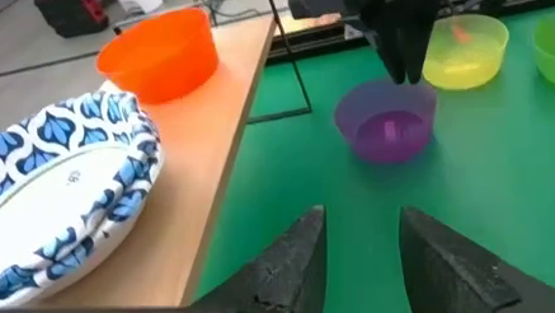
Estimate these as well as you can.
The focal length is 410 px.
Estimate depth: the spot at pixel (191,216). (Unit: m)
0.284 metres
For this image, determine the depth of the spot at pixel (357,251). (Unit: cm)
39.5 centimetres
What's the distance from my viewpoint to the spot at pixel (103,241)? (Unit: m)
0.238 metres
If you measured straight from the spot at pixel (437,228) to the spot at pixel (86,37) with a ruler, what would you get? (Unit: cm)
425.8 centimetres
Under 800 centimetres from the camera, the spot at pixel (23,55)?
yes
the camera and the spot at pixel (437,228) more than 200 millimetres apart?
no
